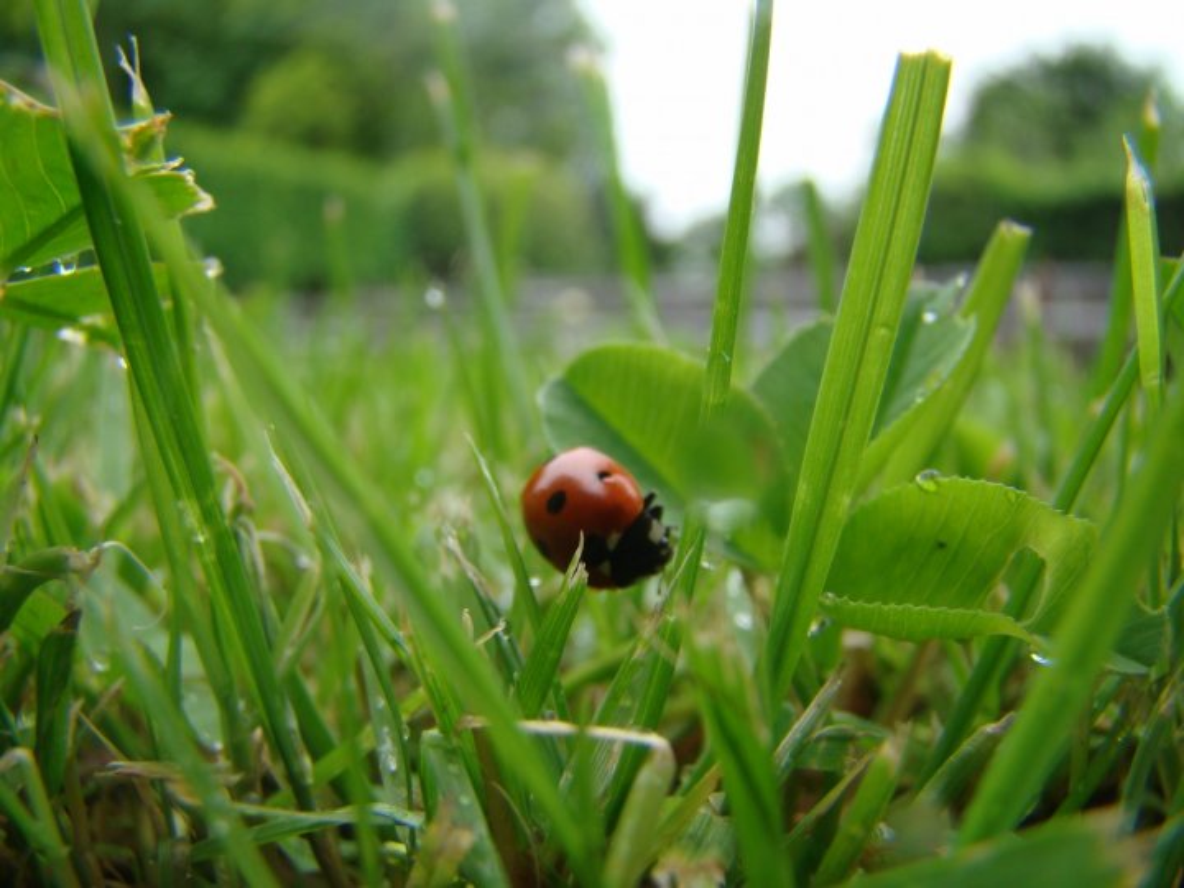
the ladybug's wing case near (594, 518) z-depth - 0.070m
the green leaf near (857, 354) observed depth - 0.067m
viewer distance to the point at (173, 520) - 0.068m
